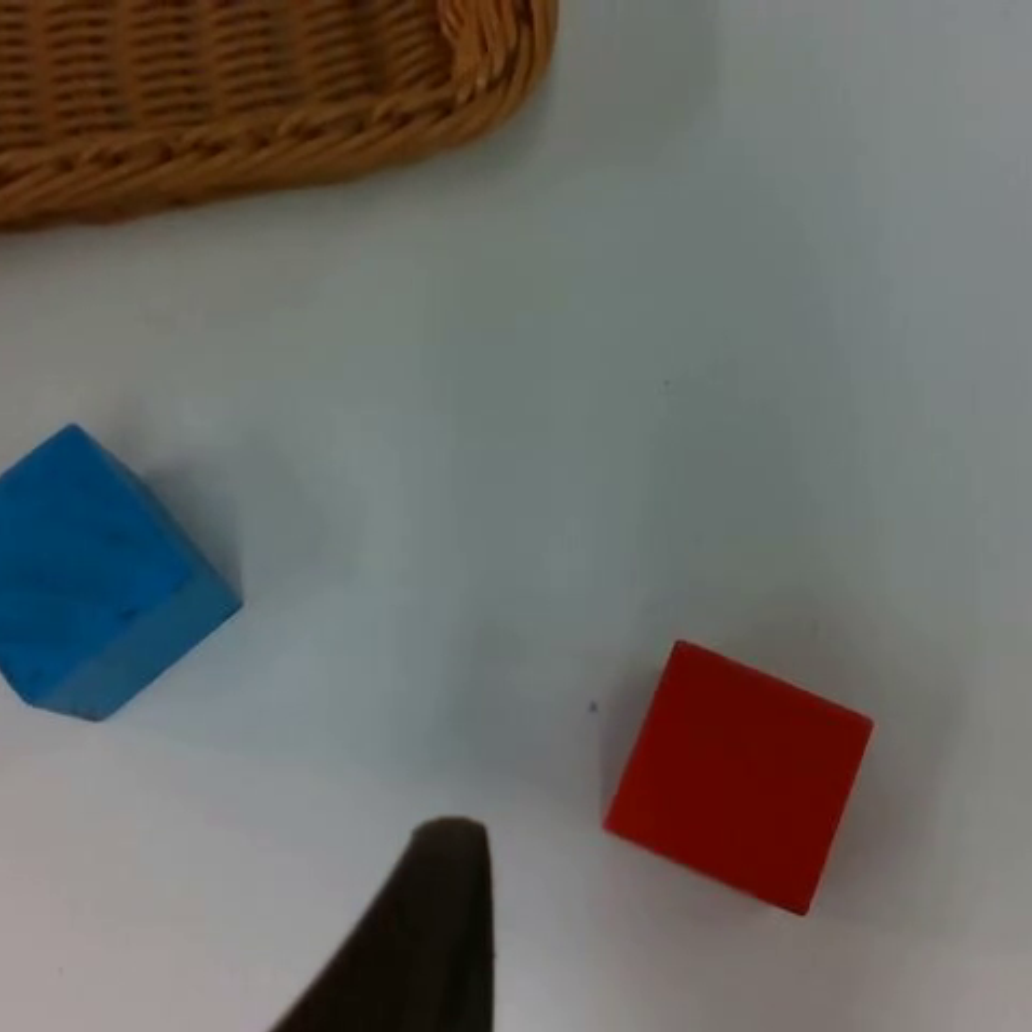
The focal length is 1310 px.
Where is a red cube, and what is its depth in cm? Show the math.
Pixel: (739, 776)
Edges: (638, 735), (841, 819)
Size in the image = sqrt((841 - 638)**2 + (819 - 735)**2) = 220 px
Actual size ~ 4.7 cm
Depth = focal length * actual size / size in the image = 1310 * 4.7 / 220 = 28.0 cm
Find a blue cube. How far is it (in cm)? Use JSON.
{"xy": [74, 571], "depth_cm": 31.0}
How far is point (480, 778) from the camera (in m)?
0.345
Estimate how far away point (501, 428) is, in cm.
36.7
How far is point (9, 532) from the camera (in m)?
0.312
